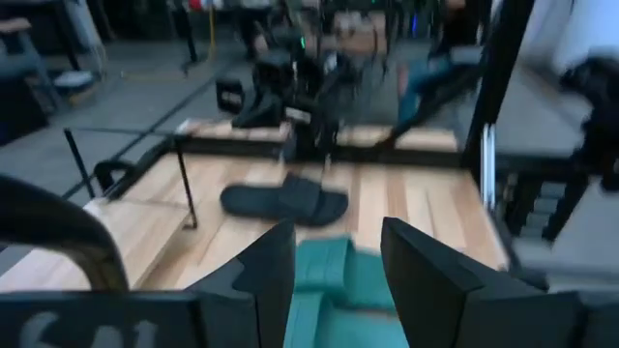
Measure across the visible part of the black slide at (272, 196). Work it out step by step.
Physical size ≈ 24.4 cm
Opposite edges: (224, 189), (346, 207)
Apparent size = √((346 − 224)² + (207 − 189)²) = 123 px
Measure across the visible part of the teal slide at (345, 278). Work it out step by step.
Physical size ≈ 9.7 cm
Opposite edges: (342, 306), (351, 241)
Apparent size = √((351 − 342)² + (306 − 241)²) = 66 px
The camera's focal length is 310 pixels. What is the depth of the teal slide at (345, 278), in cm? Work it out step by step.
Depth = focal length × physical size / apparent size = 310 × 9.7 / 66 = 45.6 cm
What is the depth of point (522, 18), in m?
0.506
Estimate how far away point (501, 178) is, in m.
0.696
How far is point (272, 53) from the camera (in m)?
0.522
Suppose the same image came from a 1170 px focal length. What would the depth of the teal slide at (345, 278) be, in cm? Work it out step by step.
Depth = focal length × physical size / apparent size = 1170 × 9.7 / 66 = 172.0 cm
